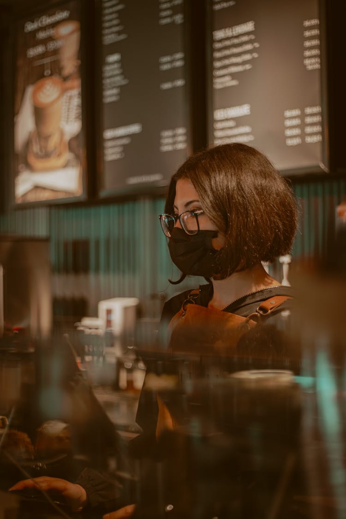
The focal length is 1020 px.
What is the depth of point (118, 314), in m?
3.71
